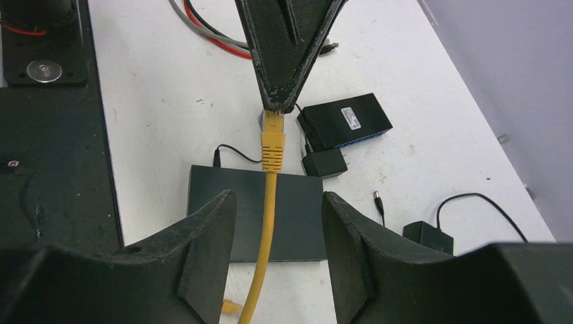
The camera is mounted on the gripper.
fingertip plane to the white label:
9.6 inches
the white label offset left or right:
right by 4.0 inches
